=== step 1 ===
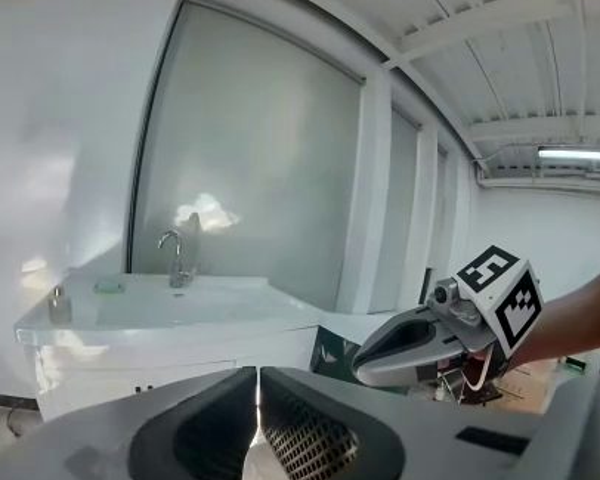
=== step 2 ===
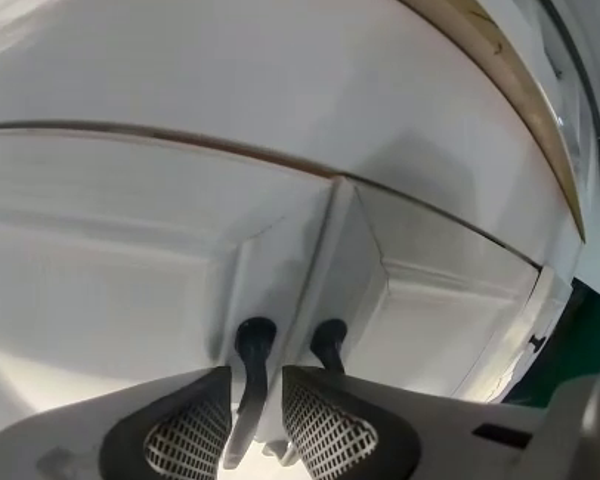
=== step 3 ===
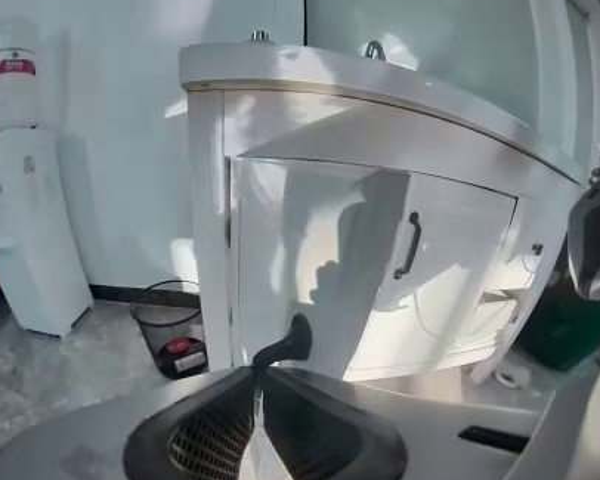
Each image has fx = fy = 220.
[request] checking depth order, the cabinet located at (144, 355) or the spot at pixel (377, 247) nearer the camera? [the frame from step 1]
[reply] The cabinet located at (144, 355), I think.
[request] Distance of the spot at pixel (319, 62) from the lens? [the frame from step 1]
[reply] I'd say 1.57 metres.
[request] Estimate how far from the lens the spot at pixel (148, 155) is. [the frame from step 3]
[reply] It's about 0.66 metres away.
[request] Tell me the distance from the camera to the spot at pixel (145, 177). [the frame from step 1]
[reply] I'd say 0.93 metres.
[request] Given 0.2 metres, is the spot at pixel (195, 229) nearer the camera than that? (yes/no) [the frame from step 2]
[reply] yes
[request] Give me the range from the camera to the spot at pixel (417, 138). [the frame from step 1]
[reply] Depth: 2.48 metres.
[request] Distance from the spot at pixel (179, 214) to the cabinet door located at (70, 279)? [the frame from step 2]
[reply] 0.06 metres
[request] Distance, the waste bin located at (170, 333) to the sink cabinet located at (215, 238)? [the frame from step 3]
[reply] Close to 0.38 metres.
